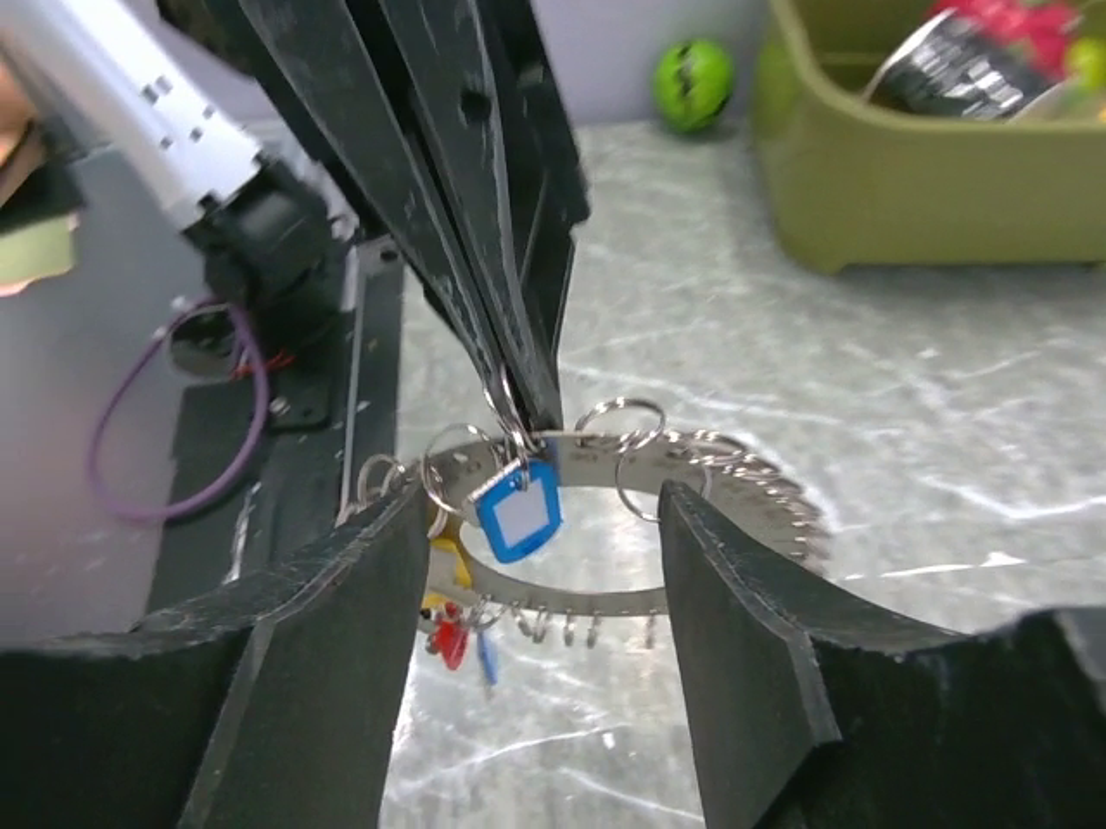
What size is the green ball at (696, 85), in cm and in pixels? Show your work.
Actual size ≈ 7.6 cm
Edges: (654, 85), (731, 85)
Size in pixels = 731 - 654 = 77 px
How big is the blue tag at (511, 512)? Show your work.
Actual size ≈ 2.2 cm
Edges: (481, 526), (559, 492)
Size in pixels = √((559 - 481)² + (526 - 492)²) = 85 px
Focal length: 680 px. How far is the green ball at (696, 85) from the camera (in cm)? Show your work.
Depth = focal length · actual size / size in pixels = 680 · 7.6 / 77 = 67.1 cm
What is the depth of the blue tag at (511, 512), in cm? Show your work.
Depth = focal length · actual size / size in pixels = 680 · 2.2 / 85 = 17.6 cm
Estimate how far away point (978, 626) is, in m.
0.438
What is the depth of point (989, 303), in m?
0.589
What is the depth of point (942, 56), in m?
0.495
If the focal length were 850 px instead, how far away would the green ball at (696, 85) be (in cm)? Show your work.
Depth = focal length · actual size / size in pixels = 850 · 7.6 / 77 = 83.9 cm
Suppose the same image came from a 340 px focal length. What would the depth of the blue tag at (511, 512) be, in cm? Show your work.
Depth = focal length · actual size / size in pixels = 340 · 2.2 / 85 = 8.8 cm
